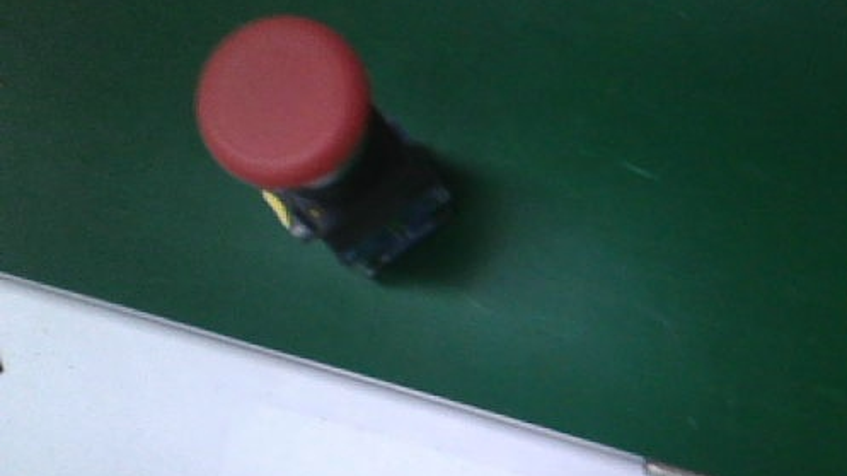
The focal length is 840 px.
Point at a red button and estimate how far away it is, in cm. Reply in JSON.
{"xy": [282, 89], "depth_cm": 18.2}
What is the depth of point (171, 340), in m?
0.33
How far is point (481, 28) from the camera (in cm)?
25.9
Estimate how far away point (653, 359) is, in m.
0.24
